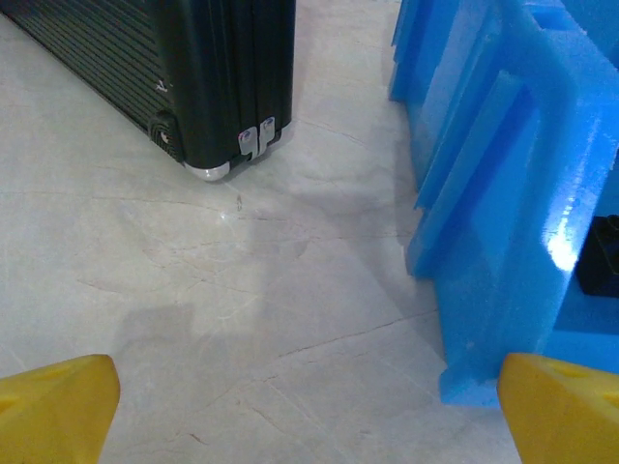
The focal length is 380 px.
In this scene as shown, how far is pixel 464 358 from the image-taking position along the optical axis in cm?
11.4

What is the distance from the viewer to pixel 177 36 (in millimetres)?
130

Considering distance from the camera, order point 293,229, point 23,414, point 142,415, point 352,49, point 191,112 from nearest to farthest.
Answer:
point 23,414
point 142,415
point 191,112
point 293,229
point 352,49

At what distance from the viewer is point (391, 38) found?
0.311 meters

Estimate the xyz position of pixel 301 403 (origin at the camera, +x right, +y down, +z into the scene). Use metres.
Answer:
(-0.001, 0.063, 0.139)

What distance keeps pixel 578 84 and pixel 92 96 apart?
261 millimetres

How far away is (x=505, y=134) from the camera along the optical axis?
0.094 meters

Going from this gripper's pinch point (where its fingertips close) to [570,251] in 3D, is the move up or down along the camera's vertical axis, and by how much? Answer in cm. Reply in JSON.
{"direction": "up", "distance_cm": 3.1}

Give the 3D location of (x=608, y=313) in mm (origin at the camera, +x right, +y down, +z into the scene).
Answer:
(134, 35, 165)

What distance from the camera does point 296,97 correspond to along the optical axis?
0.831ft

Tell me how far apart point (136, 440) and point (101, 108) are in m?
0.194

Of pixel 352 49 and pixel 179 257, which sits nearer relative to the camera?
pixel 179 257

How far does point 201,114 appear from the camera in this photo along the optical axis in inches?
6.13

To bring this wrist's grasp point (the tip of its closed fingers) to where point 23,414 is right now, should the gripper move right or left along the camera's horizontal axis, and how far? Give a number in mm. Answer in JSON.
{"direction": "left", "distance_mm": 49}

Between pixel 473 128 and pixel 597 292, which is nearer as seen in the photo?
pixel 473 128

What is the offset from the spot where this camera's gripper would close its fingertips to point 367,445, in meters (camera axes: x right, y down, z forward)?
(0.021, 0.039, 0.040)

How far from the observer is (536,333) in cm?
8.9

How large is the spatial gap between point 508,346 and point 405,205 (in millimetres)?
115

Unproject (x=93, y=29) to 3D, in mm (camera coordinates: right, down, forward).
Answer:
(-94, -91, 168)

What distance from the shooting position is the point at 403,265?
0.585ft

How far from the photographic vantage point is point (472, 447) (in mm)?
134

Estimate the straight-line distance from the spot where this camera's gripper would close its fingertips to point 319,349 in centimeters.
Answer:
6.0

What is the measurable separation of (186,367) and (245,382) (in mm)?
23

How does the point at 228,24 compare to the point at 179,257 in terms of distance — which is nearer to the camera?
the point at 228,24

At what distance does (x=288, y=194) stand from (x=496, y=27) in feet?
0.407

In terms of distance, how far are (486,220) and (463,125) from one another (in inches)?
1.26

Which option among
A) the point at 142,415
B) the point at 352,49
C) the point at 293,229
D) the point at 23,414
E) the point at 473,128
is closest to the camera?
the point at 23,414
